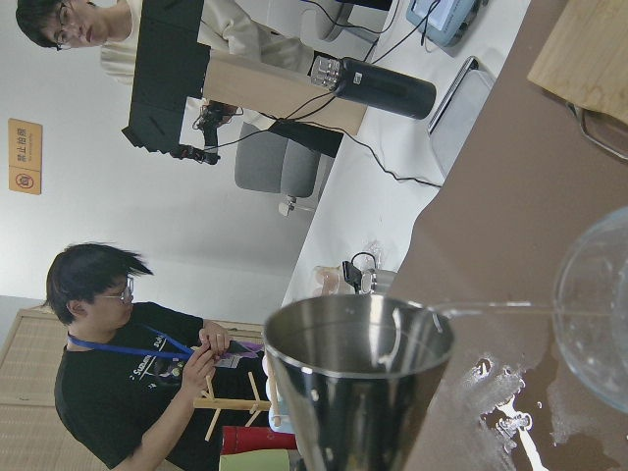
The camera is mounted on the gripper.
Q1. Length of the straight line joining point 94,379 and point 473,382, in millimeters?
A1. 1017 mm

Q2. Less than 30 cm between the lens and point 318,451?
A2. yes

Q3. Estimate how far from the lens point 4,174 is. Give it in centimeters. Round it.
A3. 226 cm

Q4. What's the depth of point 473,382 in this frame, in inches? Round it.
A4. 19 in

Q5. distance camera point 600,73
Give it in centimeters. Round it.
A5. 37 cm

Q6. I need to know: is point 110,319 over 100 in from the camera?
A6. no

